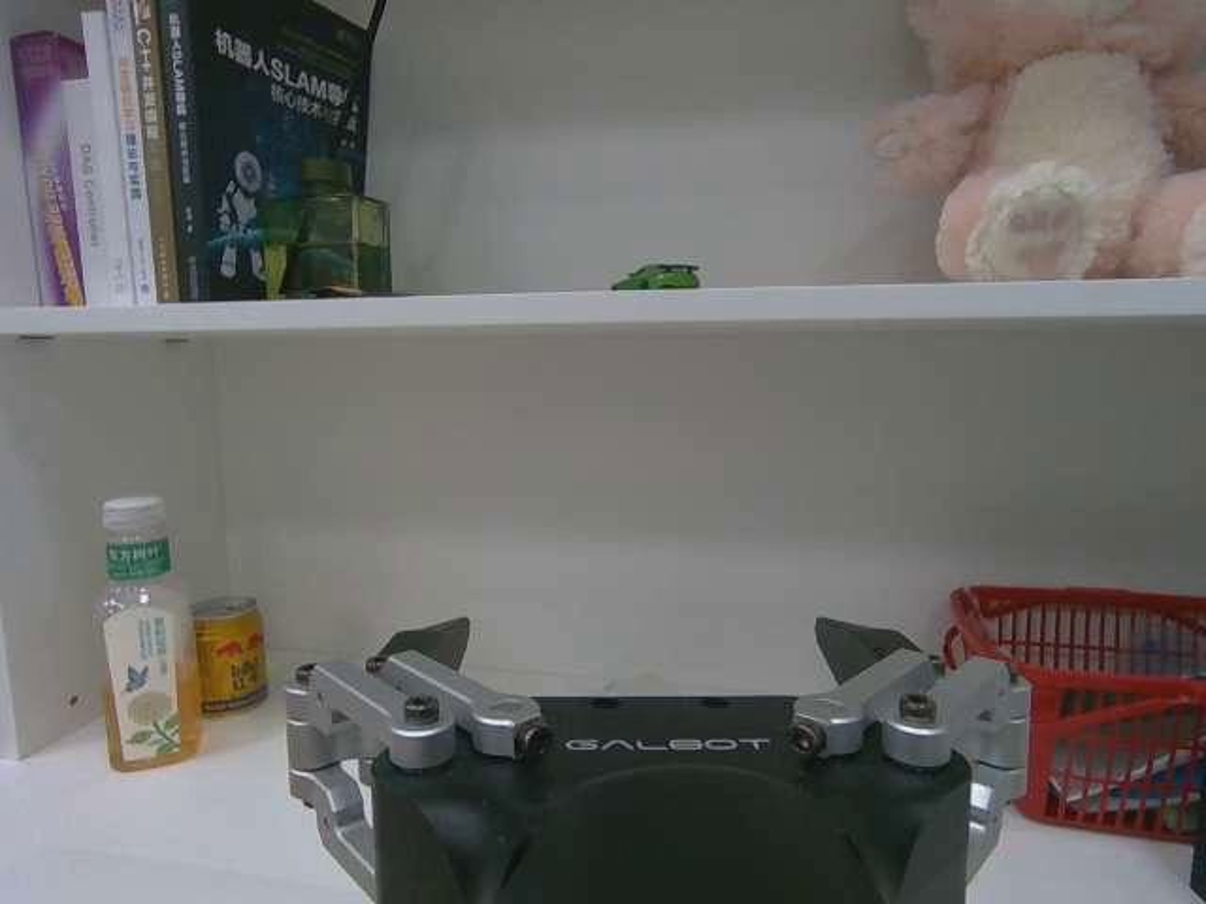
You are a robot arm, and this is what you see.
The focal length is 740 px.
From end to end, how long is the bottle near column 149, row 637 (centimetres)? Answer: 20.6 cm, roughly.
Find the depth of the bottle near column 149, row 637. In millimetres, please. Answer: Roughly 546 mm from the viewpoint.
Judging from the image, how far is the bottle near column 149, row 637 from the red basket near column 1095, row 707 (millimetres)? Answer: Straight line: 645 mm.
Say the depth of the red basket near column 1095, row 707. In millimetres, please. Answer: The red basket near column 1095, row 707 sits about 449 mm away.
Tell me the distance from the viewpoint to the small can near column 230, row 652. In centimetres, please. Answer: Approximately 63.1 cm.
